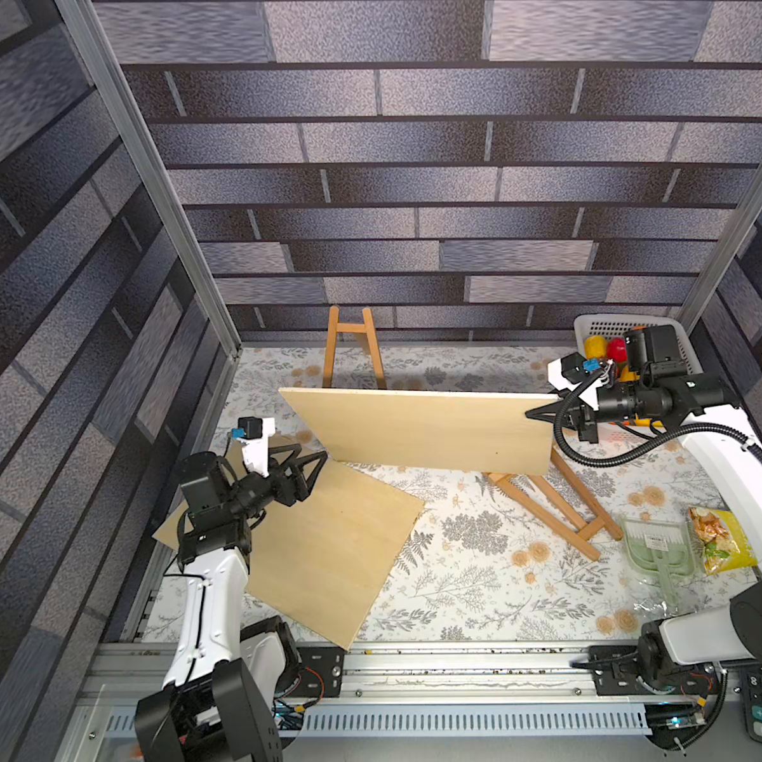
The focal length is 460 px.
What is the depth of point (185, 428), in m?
1.055
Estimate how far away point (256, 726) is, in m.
0.417
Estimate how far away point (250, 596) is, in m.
0.836
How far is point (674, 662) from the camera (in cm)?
64.0
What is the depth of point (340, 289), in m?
1.139
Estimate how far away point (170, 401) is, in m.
0.987
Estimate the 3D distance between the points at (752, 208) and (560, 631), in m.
0.914
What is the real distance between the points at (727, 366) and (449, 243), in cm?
69.6
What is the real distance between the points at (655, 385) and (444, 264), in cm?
64.1
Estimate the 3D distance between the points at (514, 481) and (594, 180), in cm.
64.4
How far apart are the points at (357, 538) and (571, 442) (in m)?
0.512
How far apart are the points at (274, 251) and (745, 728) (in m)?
1.236
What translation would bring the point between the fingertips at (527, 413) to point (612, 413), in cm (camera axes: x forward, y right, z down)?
-7.0, 10.5, -0.5
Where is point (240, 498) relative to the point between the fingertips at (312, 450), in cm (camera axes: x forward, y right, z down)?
-12.1, -7.5, 5.5
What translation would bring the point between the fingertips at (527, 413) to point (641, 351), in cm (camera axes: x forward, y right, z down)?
-8.4, 13.9, -9.0
